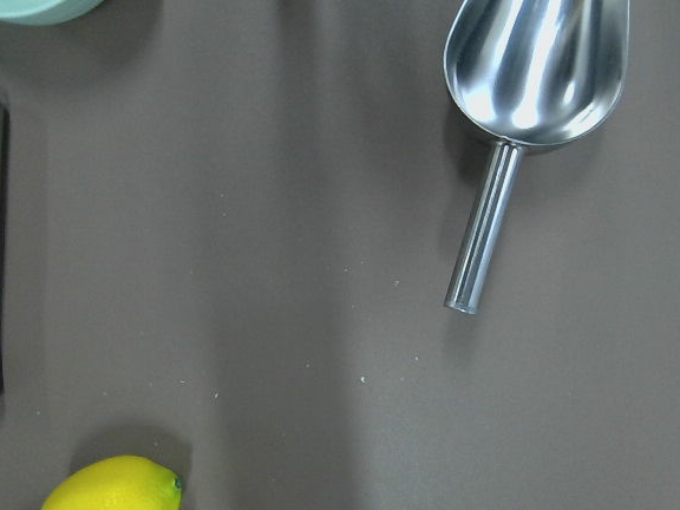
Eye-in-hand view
closest between the surface at (74, 333) and the surface at (600, 11):
surface at (600, 11)
the metal scoop at (537, 58) observed depth (metres):
0.316
distance the surface at (74, 333) to the metal scoop at (537, 58) (metres):
0.342
distance camera to the surface at (471, 410) (metres):
0.343
depth reading for the surface at (514, 388) (metres):
0.340
the surface at (465, 87) z distance from camera (metres):
0.308
